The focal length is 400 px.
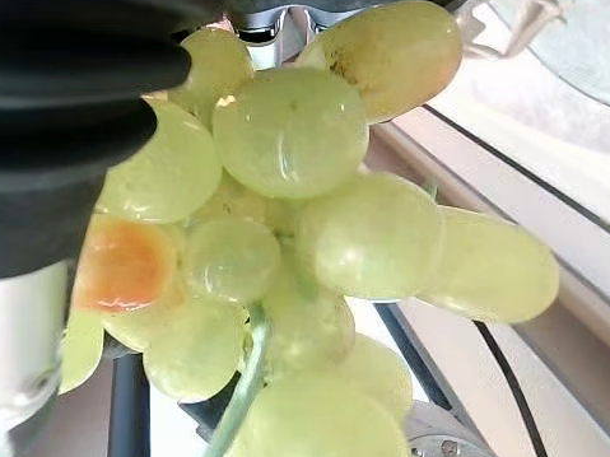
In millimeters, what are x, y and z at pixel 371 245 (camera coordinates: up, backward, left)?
(-3, -78, -13)

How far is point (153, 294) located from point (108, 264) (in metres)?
0.013

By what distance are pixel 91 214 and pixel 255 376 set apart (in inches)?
1.81

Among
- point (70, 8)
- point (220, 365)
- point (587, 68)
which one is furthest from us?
point (587, 68)

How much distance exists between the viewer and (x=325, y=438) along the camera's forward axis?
0.080 metres

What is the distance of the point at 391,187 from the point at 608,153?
149.3 centimetres

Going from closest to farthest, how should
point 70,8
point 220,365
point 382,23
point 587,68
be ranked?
point 70,8 → point 382,23 → point 220,365 → point 587,68

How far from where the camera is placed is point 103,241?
96mm

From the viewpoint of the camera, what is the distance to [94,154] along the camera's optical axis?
5.5cm

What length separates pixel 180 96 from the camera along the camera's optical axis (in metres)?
0.093

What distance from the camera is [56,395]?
0.243 ft

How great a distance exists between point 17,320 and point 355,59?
0.229 ft

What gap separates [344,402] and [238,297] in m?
0.032

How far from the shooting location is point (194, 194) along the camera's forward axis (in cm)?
9.3

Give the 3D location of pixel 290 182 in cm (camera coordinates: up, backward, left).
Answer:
(0.9, -8.0, 0.3)

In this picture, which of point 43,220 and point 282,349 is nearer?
point 43,220

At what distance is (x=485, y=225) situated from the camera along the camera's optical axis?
8.8 centimetres

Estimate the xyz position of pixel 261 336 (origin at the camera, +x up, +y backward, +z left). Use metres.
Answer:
(-0.023, -0.086, 0.009)

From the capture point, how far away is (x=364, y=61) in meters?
0.077

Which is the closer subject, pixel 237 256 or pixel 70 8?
pixel 70 8

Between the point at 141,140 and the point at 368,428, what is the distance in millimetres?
70

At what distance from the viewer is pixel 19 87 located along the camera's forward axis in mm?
44
